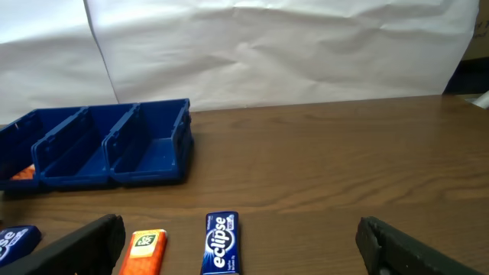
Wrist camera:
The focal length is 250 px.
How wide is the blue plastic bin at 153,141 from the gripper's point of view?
roughly 14.1 cm
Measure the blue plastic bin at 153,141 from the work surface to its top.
It stands 8.3 cm high.
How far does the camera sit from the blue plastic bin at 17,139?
That's 42.2 cm.
